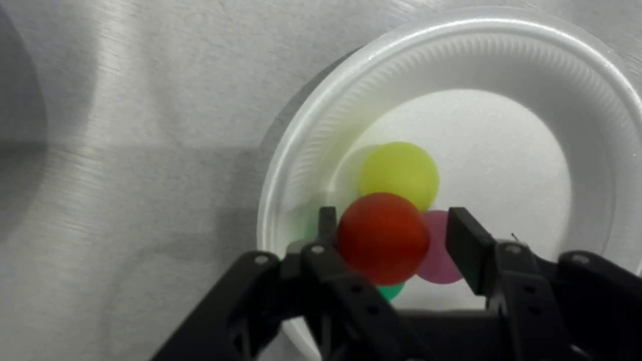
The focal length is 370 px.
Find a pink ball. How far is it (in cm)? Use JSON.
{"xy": [441, 255], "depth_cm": 17.8}
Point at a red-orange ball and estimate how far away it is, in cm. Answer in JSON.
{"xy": [384, 238], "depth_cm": 15.4}
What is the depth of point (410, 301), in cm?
23.6
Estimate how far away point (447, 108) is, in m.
0.201
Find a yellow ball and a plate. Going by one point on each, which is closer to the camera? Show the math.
Yellow ball: at (401, 170), depth ≈ 18.7 cm
Plate: at (501, 150), depth ≈ 21.2 cm
Comparison: 18.7 < 21.2
Closer: yellow ball
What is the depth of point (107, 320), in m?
0.215
